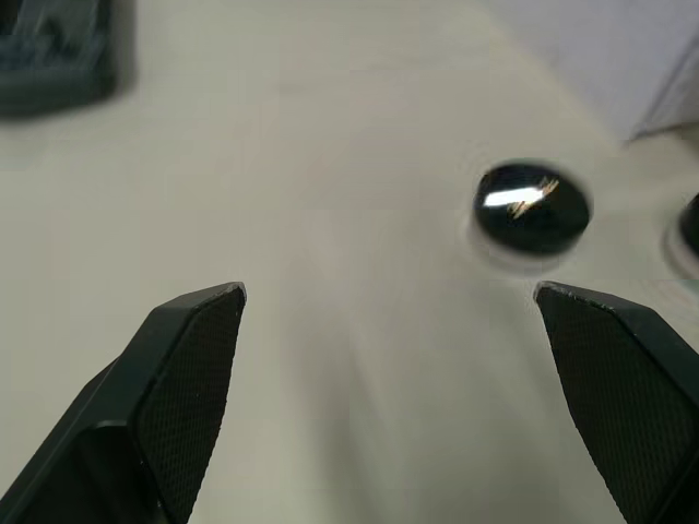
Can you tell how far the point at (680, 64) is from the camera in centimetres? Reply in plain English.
The point at (680, 64) lies at roughly 22.3 cm from the camera.
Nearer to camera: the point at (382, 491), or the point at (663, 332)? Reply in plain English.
Between the point at (382, 491) and the point at (663, 332), the one that comes first in depth is the point at (663, 332).
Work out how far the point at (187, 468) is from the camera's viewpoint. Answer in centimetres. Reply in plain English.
The estimated depth of the point at (187, 468) from the camera is 6.8 cm.
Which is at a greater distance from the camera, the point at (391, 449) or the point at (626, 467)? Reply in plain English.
Depth comparison of the point at (391, 449) and the point at (626, 467): the farther is the point at (391, 449).
